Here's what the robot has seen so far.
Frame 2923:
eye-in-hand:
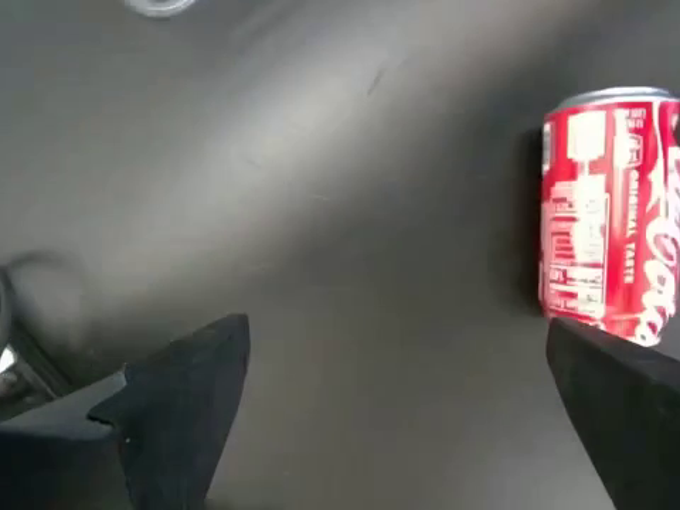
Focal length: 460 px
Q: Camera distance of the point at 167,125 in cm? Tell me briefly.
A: Close to 27.1cm.
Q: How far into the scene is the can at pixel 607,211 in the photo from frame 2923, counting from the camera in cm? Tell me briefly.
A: 21.9cm, roughly.
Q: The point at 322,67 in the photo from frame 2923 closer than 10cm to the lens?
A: no
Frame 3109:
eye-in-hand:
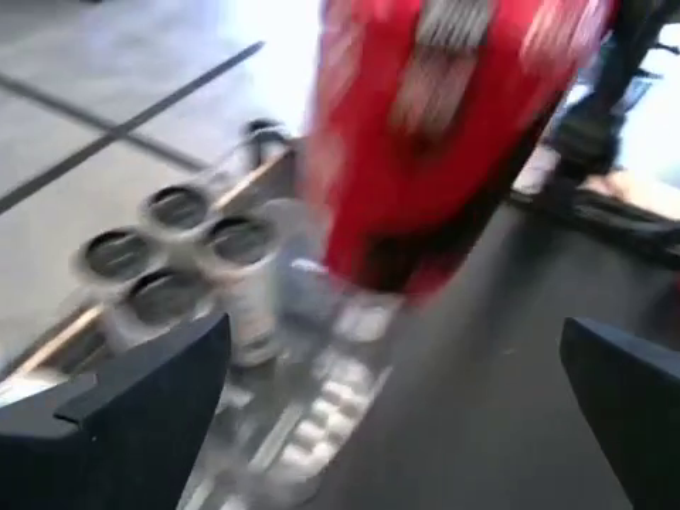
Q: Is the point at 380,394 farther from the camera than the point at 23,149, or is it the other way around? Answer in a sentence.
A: I think the point at 23,149.
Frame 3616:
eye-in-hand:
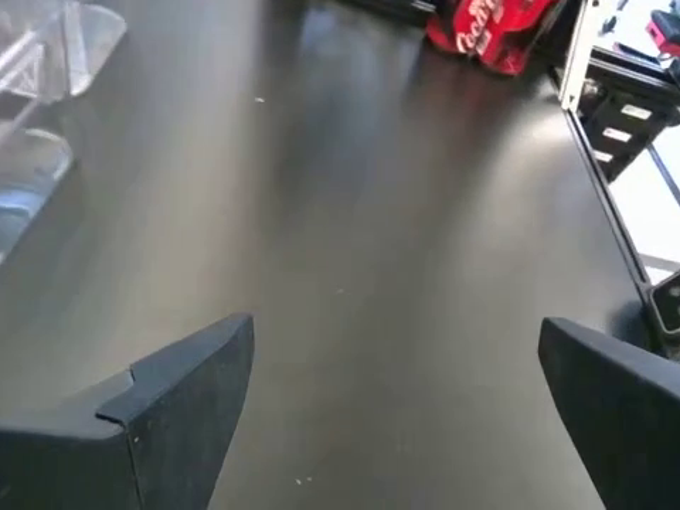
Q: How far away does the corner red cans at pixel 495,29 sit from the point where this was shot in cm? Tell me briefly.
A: Roughly 56.4cm.
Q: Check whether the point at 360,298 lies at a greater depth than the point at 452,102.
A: no
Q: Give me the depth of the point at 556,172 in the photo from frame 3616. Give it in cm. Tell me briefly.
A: Estimated at 48.6cm.
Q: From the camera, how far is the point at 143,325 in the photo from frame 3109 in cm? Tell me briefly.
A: Estimated at 31.5cm.
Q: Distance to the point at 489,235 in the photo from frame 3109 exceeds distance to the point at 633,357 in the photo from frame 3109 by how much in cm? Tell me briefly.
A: Estimated 55.4cm.
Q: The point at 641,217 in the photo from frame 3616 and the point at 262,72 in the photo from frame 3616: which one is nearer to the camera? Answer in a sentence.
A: That's the point at 262,72 in the photo from frame 3616.
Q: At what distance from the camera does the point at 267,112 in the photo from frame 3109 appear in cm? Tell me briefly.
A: About 225.1cm.
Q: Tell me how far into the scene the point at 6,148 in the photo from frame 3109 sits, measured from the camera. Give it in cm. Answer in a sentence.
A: The depth is 192.5cm.
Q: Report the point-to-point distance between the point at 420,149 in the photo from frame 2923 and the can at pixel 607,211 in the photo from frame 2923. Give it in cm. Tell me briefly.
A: roughly 10.6cm
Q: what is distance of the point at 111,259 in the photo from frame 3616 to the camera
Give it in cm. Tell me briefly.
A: 29.3cm.
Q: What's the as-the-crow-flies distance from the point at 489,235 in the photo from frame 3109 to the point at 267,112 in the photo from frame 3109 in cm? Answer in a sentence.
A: That's roughly 183.5cm.
